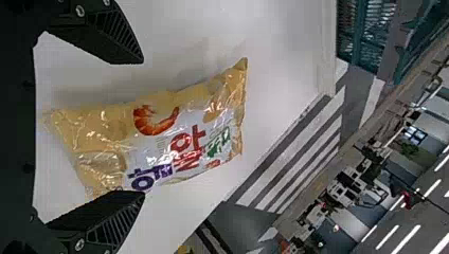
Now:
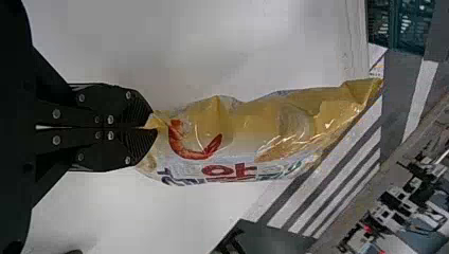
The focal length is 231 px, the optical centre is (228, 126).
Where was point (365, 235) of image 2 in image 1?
[322, 210]
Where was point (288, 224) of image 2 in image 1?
[255, 202]
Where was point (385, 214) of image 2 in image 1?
[340, 191]
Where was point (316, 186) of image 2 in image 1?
[282, 167]
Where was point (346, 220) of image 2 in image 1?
[306, 197]
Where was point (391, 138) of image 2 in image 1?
[349, 124]
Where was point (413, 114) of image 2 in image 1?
[370, 103]
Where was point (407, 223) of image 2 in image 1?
[356, 199]
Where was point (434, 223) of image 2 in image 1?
[378, 198]
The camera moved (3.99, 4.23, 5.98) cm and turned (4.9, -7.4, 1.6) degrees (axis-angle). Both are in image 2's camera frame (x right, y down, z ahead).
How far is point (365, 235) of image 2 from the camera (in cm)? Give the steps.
Match in image 1: (322, 210)
Lens distortion: small
Corrected for the turn = (322, 210) rotated by (-4.9, 7.4, -1.6) degrees = (366, 236)
Parallax in x = 366 - 365 = 1 px, too small to triangulate
Depth: about 742.0 cm
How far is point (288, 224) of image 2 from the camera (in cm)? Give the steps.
Match in image 1: (255, 202)
Lens distortion: small
Corrected for the turn = (255, 202) rotated by (-4.9, 7.4, -1.6) degrees = (290, 226)
Parallax in x = 290 - 288 = 2 px, too small to triangulate
Depth: about 351.8 cm
